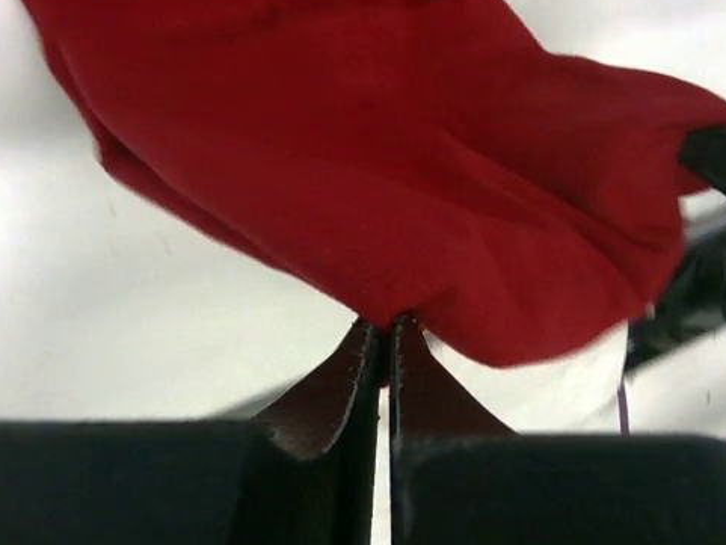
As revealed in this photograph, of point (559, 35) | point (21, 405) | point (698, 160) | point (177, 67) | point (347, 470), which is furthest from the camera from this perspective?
point (559, 35)

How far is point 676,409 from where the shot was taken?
56.5 cm

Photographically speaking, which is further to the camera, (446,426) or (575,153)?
(575,153)

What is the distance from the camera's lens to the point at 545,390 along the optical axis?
1.518ft

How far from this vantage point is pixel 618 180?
0.21 metres

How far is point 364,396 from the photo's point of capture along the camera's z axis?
0.319ft

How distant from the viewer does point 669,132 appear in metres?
0.21

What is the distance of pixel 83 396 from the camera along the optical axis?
315 mm

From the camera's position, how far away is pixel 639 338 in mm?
494

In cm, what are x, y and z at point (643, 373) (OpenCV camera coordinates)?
(25.6, 9.2, 51.8)

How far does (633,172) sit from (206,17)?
187mm

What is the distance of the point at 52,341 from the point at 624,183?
0.27 metres

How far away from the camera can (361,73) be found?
0.888ft

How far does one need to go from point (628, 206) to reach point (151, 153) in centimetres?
17.3

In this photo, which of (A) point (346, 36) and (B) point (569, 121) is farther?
(A) point (346, 36)

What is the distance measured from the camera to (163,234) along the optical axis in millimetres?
301

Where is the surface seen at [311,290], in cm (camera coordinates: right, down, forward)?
(-2.9, 1.0, 34.8)

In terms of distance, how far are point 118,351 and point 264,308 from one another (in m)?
0.08

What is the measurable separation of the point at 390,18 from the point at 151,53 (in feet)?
0.37

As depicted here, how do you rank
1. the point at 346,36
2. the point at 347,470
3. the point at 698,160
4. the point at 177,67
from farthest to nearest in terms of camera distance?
the point at 346,36
the point at 177,67
the point at 698,160
the point at 347,470

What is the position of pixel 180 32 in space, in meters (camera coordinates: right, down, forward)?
(-0.076, -0.101, 0.249)

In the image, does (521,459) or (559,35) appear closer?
(521,459)

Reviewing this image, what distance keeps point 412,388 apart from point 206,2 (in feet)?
0.72
